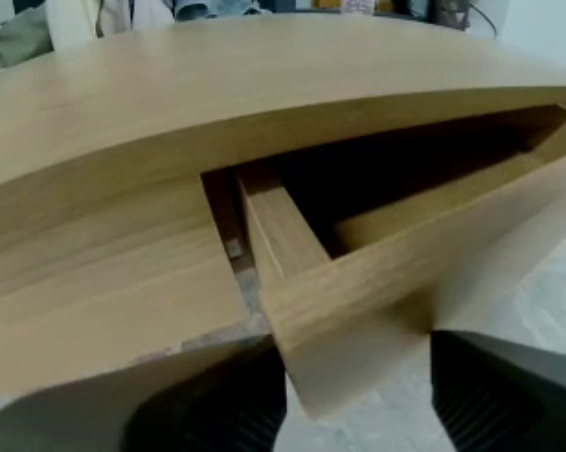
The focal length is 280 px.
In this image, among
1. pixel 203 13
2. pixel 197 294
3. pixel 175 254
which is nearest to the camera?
pixel 175 254

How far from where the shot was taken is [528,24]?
0.756m

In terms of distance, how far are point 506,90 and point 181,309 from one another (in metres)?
0.214

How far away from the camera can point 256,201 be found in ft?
0.314

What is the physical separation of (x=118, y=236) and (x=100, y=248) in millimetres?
11

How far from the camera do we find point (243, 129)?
8.6 cm

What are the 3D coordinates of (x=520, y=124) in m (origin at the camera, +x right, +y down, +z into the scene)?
(0.279, -0.119, 0.237)

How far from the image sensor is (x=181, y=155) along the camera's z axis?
0.272 feet

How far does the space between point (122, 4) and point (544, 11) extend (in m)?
1.719

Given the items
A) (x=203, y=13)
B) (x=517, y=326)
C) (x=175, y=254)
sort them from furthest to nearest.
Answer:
(x=203, y=13), (x=517, y=326), (x=175, y=254)

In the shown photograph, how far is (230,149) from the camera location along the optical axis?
10.1 centimetres

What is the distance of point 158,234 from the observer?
11.5 centimetres

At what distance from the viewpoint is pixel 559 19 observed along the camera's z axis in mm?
735

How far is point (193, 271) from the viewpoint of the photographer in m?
0.135

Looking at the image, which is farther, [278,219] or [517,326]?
[517,326]

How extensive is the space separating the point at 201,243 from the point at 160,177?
0.046 meters

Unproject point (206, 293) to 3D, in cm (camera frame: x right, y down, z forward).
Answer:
(-4.0, 3.5, 14.9)

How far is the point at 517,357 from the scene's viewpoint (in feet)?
0.179

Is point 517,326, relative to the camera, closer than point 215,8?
Yes

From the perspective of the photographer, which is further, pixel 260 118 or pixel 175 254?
pixel 175 254

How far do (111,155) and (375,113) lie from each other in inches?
3.51

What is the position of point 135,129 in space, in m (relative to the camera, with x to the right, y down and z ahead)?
(-0.047, -0.028, 0.081)
